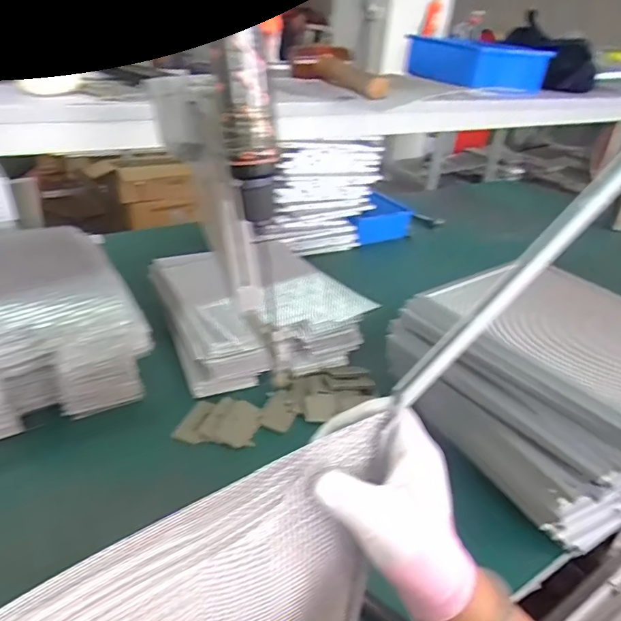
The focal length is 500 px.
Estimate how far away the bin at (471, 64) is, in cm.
97.5
